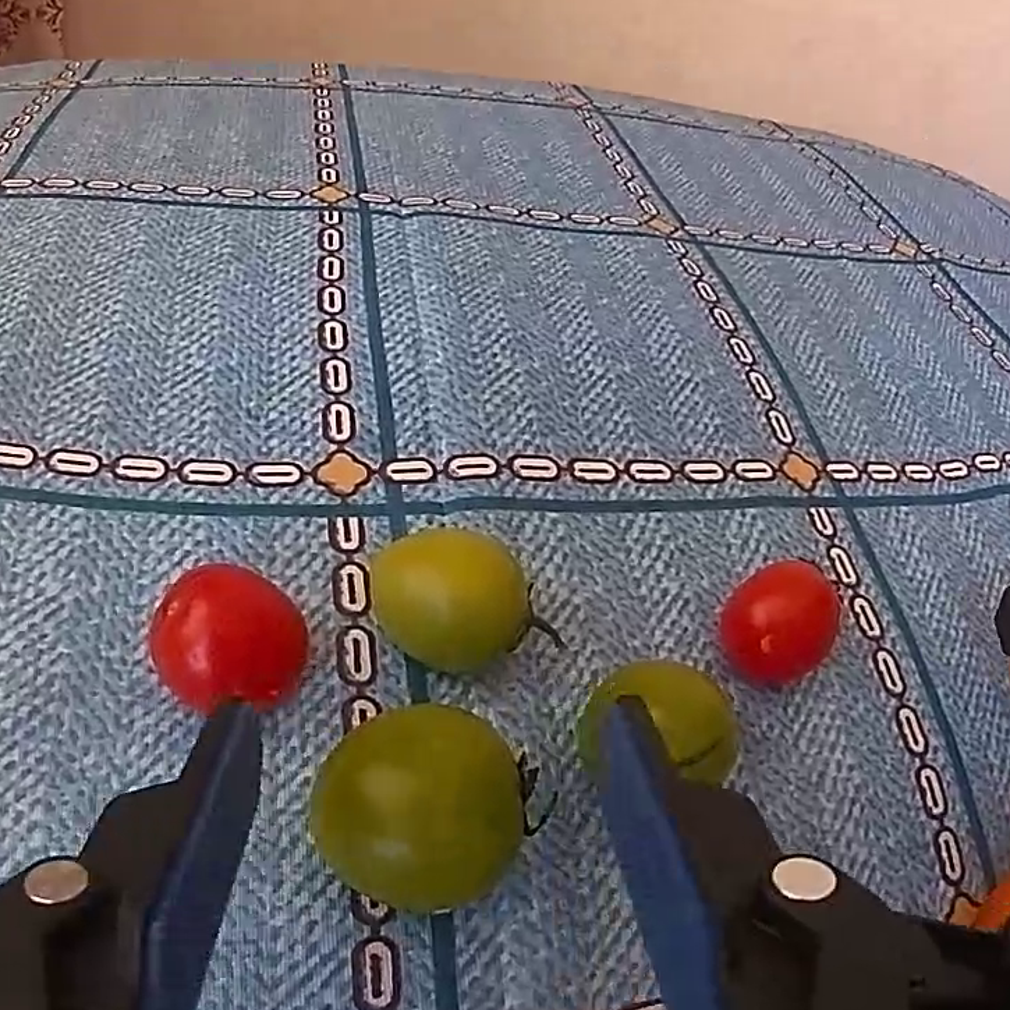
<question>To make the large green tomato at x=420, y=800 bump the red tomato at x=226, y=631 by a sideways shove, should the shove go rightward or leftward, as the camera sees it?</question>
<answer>Leftward.</answer>
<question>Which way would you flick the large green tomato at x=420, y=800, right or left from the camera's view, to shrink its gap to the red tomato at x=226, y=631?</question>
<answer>Left.</answer>
